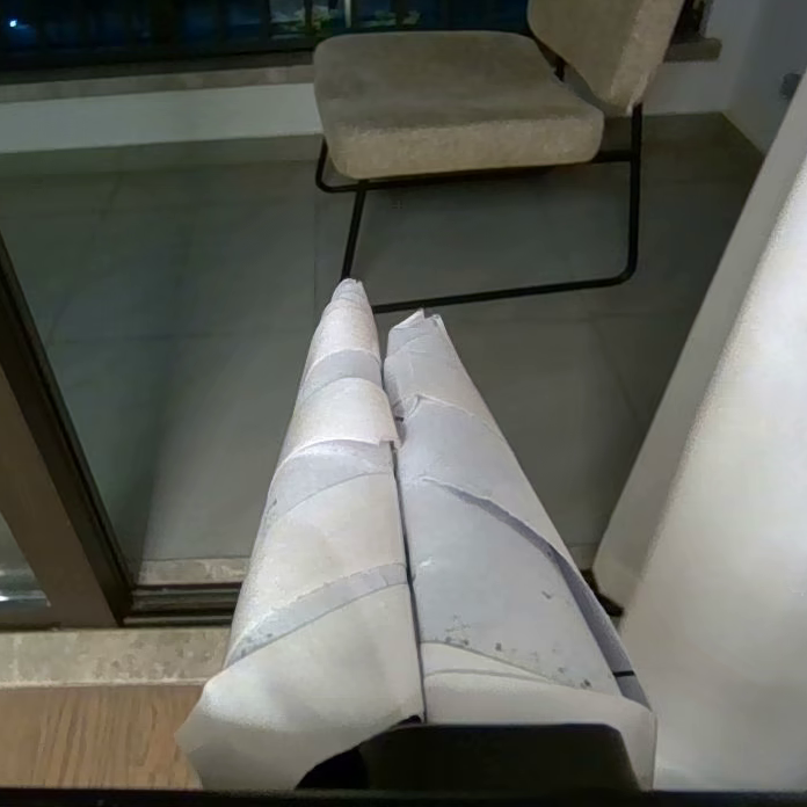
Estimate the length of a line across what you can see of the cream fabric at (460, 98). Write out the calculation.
Real span ≈ 52.0 cm
Endpoints: (318, 110), (570, 90)
Span in the image = √((570 − 318)² + (110 − 90)²) = 253 px
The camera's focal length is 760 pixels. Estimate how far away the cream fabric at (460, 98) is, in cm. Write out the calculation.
Depth = focal length × real span / span in the image = 760 × 52.0 / 253 = 156.2 cm
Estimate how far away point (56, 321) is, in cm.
171.2
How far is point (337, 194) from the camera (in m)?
2.044
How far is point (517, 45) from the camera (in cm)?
176.1
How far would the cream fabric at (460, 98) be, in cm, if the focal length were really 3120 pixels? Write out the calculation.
Depth = focal length × real span / span in the image = 3120 × 52.0 / 253 = 641.3 cm
